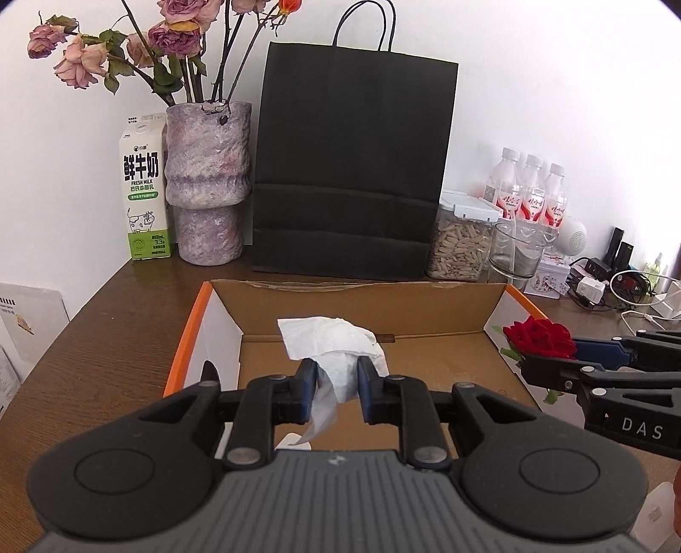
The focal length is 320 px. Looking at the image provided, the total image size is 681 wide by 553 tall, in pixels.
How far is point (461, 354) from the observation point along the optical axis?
327mm

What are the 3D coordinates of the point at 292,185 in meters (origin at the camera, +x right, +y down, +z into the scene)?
(-0.061, -0.132, 0.407)

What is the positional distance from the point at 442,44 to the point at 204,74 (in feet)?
1.245

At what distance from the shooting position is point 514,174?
471 mm

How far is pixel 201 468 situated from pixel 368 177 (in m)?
0.402

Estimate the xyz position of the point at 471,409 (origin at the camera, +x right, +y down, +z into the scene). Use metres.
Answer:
(0.037, 0.034, 0.078)

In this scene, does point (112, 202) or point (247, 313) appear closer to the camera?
point (247, 313)

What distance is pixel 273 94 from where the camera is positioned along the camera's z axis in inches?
13.74

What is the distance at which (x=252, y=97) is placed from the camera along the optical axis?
0.435m

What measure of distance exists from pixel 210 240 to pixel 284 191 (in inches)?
5.21

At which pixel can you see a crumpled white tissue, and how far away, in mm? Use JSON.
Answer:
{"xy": [336, 345], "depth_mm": 138}

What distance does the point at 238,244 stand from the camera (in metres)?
0.477

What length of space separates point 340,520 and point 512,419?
58 millimetres

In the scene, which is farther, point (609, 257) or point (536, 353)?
point (609, 257)

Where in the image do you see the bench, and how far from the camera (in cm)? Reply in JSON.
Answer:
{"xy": [119, 306], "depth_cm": 34.0}

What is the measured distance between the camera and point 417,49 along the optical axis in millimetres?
404

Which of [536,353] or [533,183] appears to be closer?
[536,353]

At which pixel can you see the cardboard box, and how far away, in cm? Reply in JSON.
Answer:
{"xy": [447, 306], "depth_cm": 33.6}

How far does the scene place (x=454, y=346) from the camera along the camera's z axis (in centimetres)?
34.1

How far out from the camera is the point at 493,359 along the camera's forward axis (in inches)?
12.67
